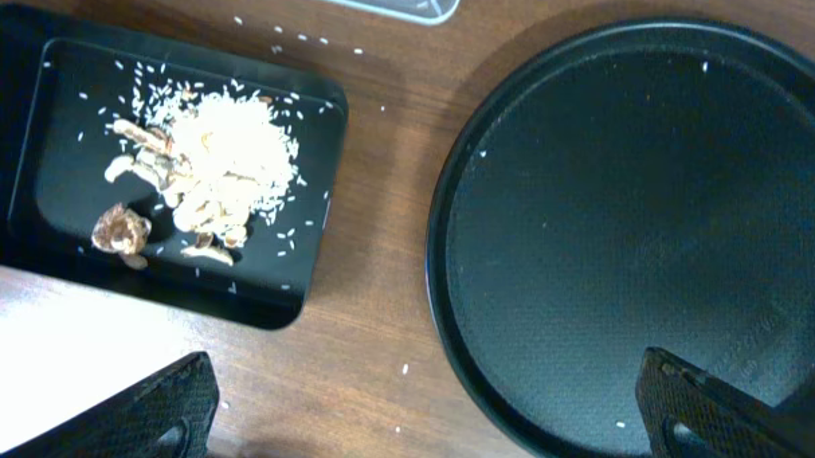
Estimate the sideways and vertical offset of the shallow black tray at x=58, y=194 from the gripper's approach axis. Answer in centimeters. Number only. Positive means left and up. (+30.3, -6.3)
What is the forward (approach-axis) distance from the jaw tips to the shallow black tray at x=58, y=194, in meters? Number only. 0.253
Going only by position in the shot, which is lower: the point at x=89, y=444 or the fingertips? the point at x=89, y=444
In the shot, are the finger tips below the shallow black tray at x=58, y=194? yes
